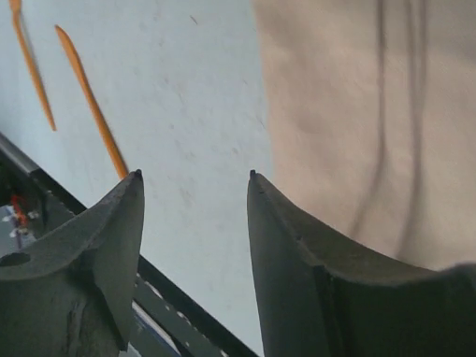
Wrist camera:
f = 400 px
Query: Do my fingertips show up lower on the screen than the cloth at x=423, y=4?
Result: Yes.
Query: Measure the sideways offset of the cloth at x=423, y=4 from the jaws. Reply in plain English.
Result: With respect to the gripper tips, the lateral displacement of the cloth at x=423, y=4 is 96 mm right.
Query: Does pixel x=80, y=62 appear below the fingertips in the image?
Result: No.
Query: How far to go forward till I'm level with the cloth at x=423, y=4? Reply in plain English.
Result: Projected onto the approach axis, the distance from the fingertips to the cloth at x=423, y=4 comes to 67 mm.
